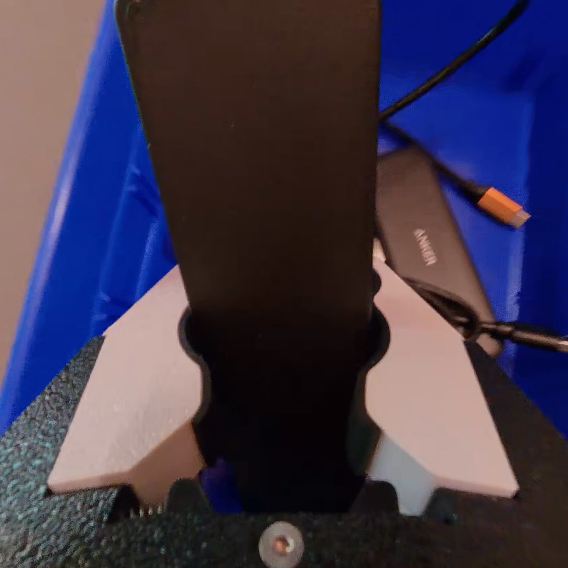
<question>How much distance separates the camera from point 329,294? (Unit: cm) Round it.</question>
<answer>approx. 9cm</answer>
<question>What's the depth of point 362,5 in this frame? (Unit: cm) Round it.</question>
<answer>approx. 6cm</answer>
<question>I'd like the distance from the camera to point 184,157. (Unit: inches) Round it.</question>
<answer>approx. 3in</answer>
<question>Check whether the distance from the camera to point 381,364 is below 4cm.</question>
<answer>no</answer>
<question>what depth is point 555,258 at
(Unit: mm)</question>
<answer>approx. 185mm</answer>
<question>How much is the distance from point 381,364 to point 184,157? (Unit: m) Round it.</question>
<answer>approx. 0.06m</answer>
